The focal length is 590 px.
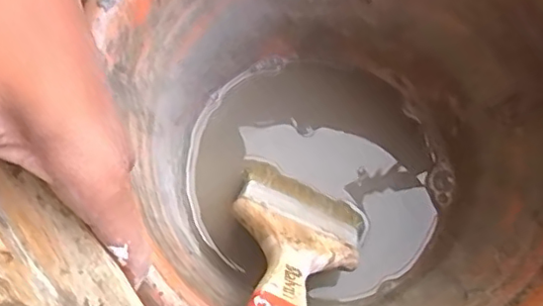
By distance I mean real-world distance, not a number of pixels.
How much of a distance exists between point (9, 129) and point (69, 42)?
0.104ft

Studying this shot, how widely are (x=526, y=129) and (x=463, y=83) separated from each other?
49mm

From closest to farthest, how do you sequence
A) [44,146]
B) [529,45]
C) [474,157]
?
[44,146]
[529,45]
[474,157]

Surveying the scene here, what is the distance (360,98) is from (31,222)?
0.949ft

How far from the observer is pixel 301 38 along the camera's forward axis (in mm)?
385

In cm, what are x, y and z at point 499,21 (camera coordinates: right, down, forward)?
(11.5, -6.5, 31.9)

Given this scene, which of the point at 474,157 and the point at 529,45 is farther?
the point at 474,157

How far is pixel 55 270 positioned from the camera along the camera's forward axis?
19.3cm

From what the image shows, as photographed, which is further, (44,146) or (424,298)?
(424,298)

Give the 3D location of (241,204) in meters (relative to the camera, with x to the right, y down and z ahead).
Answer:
(-0.017, 0.029, 0.323)

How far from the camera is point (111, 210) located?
7.19 inches

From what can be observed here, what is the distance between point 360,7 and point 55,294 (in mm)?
246

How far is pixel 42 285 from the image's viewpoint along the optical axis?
18.8 cm

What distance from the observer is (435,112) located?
38.8 centimetres

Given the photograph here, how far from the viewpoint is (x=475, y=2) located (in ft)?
1.06

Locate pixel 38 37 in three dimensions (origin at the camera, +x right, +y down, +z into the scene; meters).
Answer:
(-0.068, -0.033, 0.171)

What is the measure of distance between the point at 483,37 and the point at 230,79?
0.494 ft

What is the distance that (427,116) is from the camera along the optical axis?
396 mm

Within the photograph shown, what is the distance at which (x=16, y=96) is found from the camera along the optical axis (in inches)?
6.49

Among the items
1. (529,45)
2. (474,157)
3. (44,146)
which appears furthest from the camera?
(474,157)

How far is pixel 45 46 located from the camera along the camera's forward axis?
0.563 ft

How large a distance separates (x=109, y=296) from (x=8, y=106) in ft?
0.23

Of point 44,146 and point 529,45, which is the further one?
point 529,45
